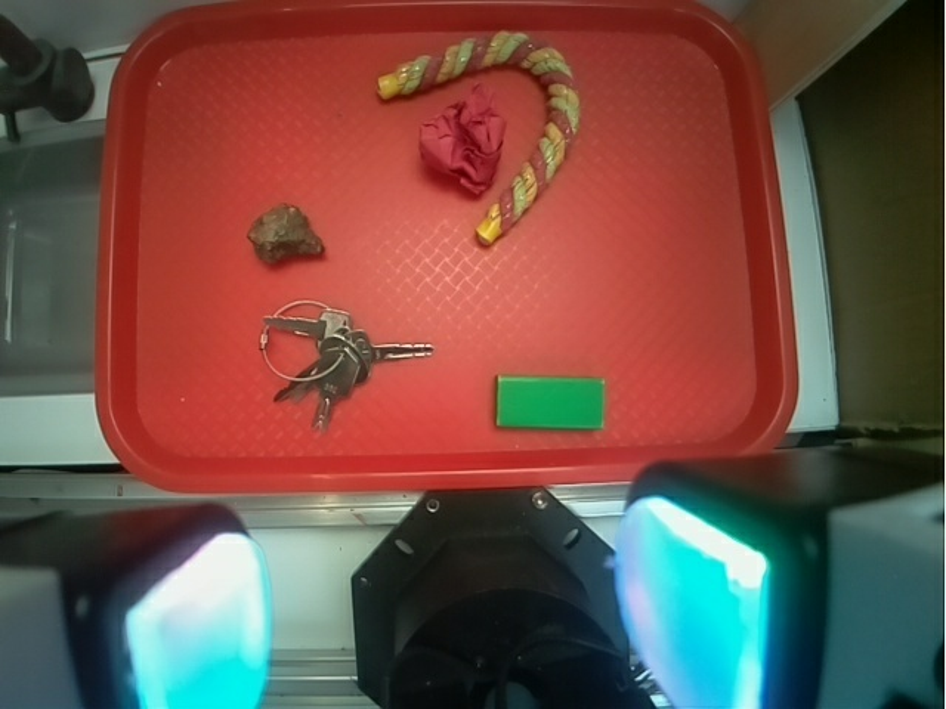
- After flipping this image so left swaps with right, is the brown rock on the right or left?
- right
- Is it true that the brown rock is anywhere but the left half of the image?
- no
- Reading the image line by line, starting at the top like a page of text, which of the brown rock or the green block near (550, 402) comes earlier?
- the brown rock
